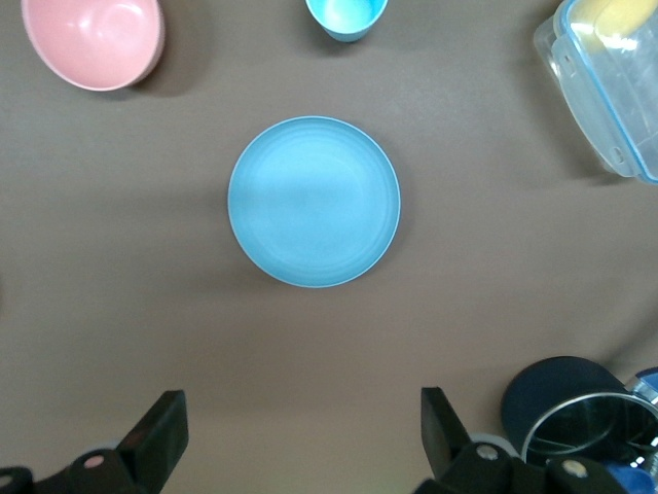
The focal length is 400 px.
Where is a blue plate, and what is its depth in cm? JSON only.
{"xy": [314, 190], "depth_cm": 47.8}
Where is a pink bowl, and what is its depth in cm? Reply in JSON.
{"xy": [101, 45], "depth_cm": 43.4}
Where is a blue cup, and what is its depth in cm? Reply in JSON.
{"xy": [345, 20], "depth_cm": 42.4}
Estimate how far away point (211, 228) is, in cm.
49.6
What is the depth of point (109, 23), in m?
0.430
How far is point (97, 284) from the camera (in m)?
0.523
